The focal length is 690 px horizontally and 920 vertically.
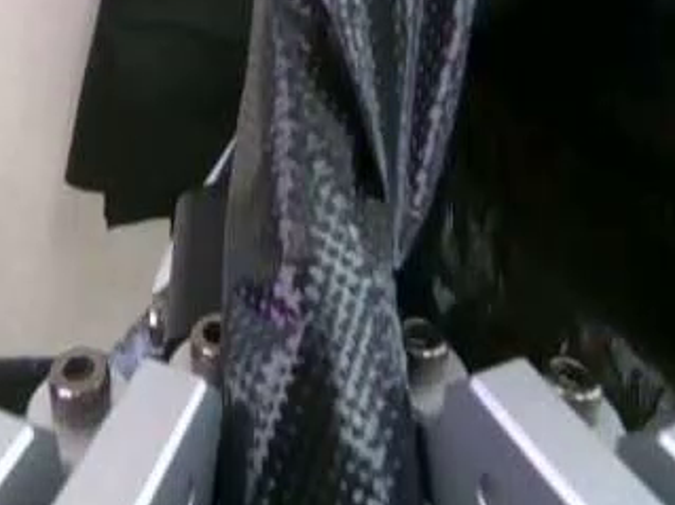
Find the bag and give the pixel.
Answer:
(339, 298)

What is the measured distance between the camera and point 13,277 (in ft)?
1.359

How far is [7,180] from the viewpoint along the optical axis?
14.41 inches

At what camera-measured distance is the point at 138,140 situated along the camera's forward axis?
12.54 inches

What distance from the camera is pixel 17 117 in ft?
1.128

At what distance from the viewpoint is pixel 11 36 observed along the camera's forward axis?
312 millimetres

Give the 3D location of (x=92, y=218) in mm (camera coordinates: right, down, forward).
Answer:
(-152, -15, 409)

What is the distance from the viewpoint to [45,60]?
32.8cm

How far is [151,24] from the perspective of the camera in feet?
0.934

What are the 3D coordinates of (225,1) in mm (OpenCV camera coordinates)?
(-49, -82, 291)

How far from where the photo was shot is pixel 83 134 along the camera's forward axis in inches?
12.13
